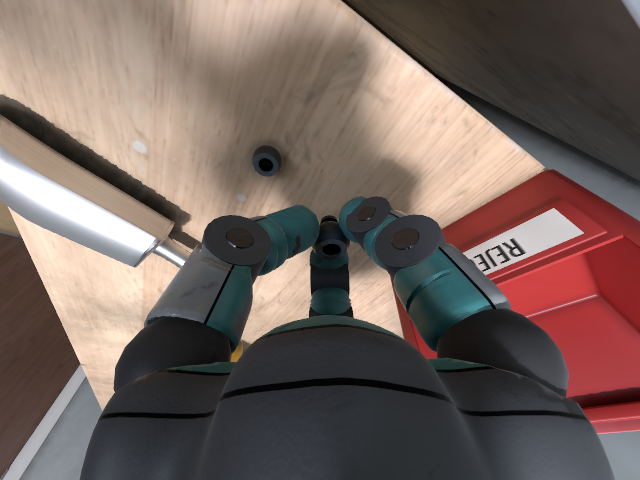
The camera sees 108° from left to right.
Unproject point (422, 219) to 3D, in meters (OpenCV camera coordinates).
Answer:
(0.036, -0.007, 0.081)

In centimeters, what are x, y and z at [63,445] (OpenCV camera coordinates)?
(-112.9, 90.5, 102.9)

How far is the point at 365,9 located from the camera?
1.995 feet

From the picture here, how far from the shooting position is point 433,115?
0.15m

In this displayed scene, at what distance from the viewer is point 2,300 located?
1.22 meters

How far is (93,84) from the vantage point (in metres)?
0.14

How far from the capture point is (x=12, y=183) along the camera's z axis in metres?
0.17

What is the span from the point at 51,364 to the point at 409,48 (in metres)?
2.05

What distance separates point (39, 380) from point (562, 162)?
2.05 m

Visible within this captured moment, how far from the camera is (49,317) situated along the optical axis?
126.7cm

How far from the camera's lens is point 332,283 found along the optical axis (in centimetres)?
12.5

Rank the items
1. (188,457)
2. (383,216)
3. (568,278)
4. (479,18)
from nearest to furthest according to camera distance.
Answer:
(188,457) → (383,216) → (479,18) → (568,278)

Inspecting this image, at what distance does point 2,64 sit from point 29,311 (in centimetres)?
183.2

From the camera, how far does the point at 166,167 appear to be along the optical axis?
0.558 ft

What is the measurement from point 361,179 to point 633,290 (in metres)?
0.23

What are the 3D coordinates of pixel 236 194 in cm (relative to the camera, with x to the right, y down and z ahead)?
(-6.6, -3.6, 18.6)

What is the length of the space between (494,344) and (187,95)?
0.18 metres

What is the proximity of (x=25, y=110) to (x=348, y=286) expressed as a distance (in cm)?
22.4

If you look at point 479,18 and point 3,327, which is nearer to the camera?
point 479,18

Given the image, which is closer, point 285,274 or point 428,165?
point 428,165

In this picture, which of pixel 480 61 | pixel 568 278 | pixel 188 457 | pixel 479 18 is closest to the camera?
pixel 188 457

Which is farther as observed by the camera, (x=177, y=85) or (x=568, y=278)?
(x=568, y=278)

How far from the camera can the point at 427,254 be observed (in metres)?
0.07
